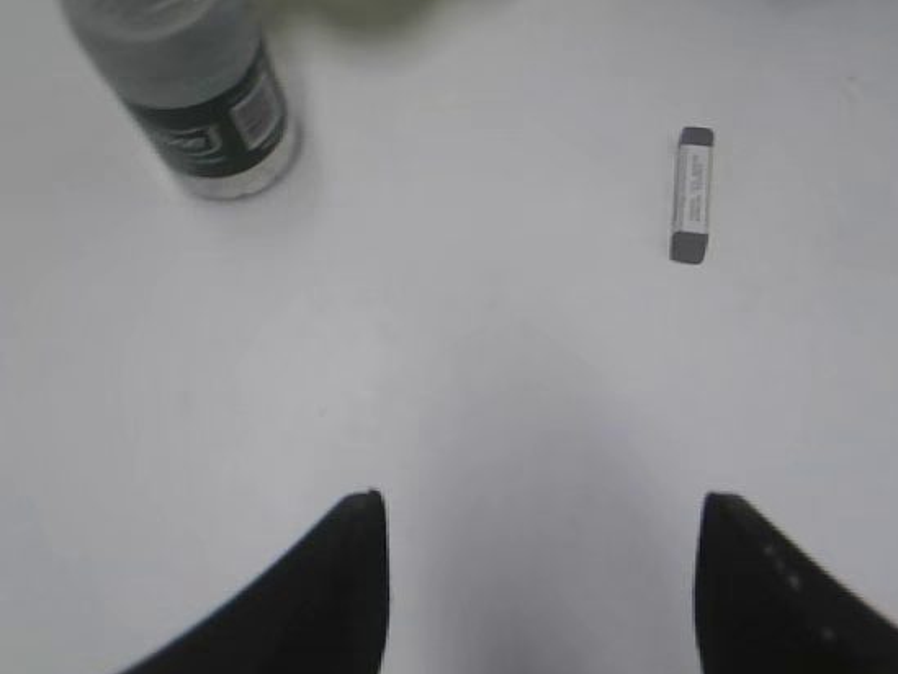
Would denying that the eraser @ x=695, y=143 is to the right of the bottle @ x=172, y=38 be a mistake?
Yes
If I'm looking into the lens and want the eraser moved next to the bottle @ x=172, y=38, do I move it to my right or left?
Right
